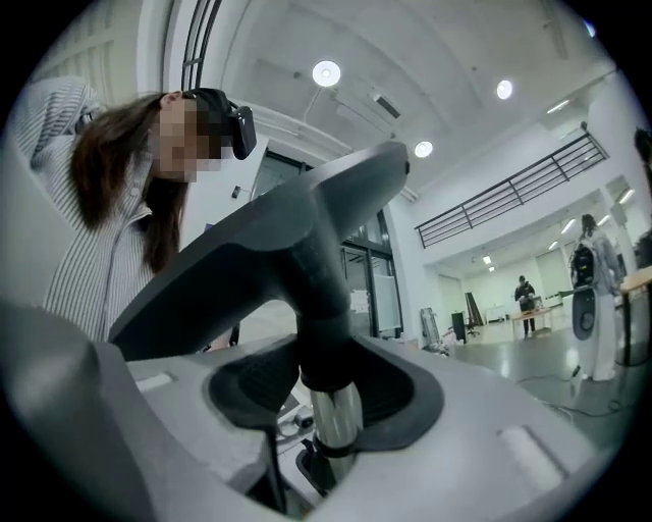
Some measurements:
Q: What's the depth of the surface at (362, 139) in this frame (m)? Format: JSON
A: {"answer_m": 3.08}
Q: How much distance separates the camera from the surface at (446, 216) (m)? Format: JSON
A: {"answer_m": 3.73}
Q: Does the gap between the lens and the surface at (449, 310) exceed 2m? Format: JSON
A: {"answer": true}
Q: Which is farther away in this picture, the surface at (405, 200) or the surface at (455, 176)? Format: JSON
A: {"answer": "surface at (405, 200)"}
